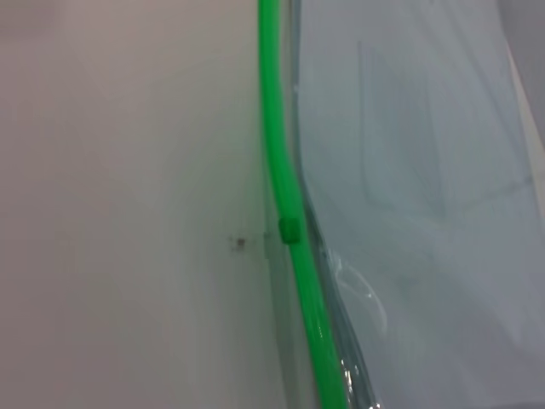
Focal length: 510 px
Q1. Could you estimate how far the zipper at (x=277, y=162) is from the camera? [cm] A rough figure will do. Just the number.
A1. 23

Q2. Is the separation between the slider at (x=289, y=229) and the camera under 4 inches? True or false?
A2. False

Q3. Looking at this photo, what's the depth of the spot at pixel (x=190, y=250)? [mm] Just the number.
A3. 191

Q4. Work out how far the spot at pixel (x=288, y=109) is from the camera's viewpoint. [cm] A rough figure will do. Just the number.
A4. 24

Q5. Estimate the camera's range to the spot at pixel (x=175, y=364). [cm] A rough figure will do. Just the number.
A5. 18

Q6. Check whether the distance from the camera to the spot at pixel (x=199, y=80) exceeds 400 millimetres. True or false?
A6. False

